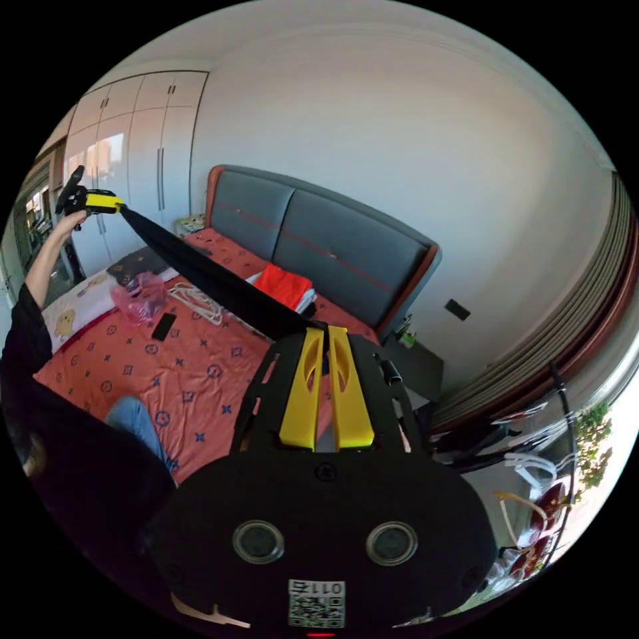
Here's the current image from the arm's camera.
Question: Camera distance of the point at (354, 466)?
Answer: The point at (354, 466) sits about 4.6 cm away.

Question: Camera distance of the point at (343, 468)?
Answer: The point at (343, 468) sits about 4.6 cm away.

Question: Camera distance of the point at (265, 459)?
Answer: The point at (265, 459) sits about 4.7 cm away.

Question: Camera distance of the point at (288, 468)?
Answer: The point at (288, 468) sits about 4.5 cm away.

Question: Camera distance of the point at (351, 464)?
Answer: The point at (351, 464) sits about 4.7 cm away.

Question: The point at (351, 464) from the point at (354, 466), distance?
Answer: Estimated: 0.1 cm.

